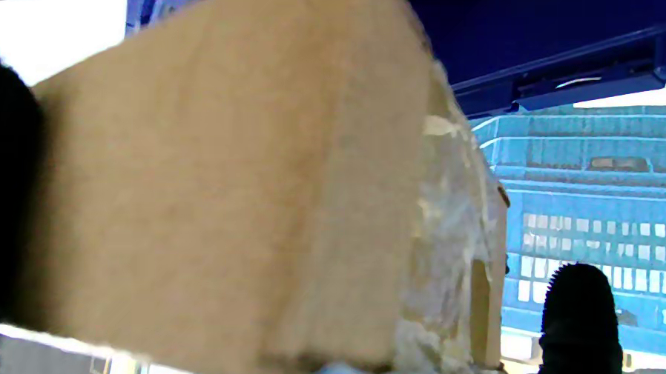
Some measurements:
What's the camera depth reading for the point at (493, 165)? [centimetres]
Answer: 31.8 cm
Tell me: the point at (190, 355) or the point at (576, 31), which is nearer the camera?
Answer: The point at (190, 355)
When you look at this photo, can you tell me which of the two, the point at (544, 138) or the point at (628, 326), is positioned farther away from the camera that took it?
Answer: The point at (544, 138)
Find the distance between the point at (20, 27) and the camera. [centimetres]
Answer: 54.9 cm
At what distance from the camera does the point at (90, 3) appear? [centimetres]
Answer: 50.1 cm
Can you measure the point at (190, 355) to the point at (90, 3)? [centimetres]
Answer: 57.6 cm
